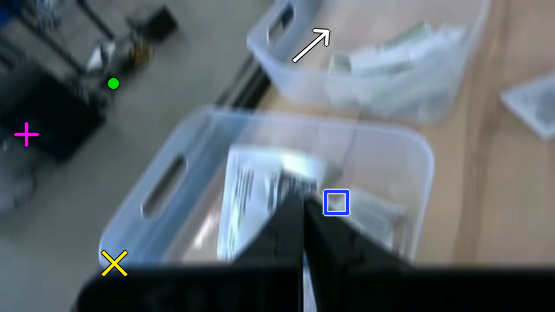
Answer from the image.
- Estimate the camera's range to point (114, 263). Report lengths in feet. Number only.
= 0.6
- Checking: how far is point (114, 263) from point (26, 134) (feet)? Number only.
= 7.9
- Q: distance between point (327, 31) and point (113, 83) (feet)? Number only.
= 9.1
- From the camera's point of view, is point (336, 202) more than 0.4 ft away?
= Yes.
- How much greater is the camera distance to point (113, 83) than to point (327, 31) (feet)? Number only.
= 7.2
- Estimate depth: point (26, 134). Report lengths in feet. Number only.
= 6.3
